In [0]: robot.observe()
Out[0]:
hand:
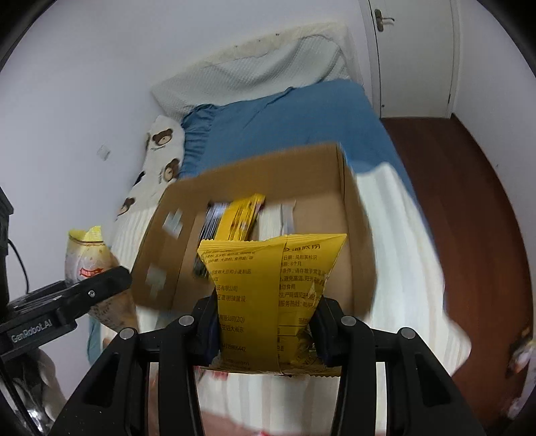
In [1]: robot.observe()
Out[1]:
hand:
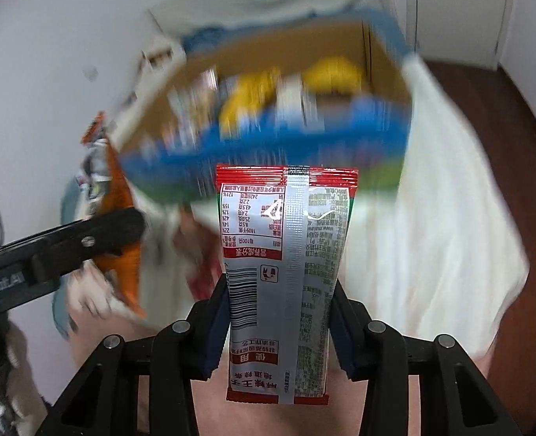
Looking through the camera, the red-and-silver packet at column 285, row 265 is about 9.4 cm away.
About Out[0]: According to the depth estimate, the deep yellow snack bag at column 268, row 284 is 8.6 cm from the camera.
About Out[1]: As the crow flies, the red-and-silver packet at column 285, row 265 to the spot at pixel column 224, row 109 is 28.7 cm.
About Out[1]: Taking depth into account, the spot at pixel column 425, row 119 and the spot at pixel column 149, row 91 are 126.0 cm apart.
